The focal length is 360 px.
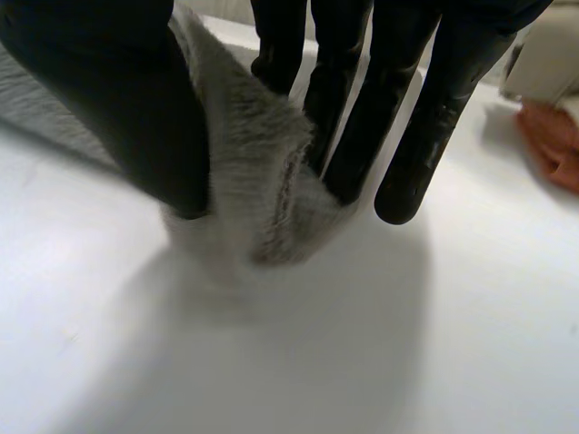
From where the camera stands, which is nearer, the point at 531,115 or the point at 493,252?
the point at 493,252

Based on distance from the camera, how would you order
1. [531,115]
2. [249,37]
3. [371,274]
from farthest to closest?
[249,37] → [531,115] → [371,274]

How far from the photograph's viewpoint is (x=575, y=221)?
0.717ft

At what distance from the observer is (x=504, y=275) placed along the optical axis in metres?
0.163

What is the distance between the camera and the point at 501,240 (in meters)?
0.186

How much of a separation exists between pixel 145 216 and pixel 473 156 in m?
0.242

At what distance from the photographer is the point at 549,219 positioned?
0.215m

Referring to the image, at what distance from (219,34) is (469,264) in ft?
1.592

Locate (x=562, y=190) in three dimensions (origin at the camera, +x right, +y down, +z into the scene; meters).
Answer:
(0.190, -0.019, 0.249)

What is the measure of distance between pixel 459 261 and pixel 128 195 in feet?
0.502

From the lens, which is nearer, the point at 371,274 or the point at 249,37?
the point at 371,274

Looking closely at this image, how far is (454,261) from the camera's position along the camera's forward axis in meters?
0.164

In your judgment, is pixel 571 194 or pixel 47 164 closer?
pixel 47 164

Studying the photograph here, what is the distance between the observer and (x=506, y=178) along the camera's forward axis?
253mm

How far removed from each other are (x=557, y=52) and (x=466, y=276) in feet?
0.549

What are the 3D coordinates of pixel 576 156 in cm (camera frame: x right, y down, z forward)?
(20.1, -4.2, 25.0)

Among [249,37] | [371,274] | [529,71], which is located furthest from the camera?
[249,37]

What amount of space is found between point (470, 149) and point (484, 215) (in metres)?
0.107

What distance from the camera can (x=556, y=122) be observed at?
279 mm

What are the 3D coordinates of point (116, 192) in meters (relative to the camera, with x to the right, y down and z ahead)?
(-0.077, -0.011, 0.158)

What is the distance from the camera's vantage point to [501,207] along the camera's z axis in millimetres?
216

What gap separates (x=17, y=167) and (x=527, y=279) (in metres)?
0.236

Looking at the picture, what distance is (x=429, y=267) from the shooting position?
0.518 feet
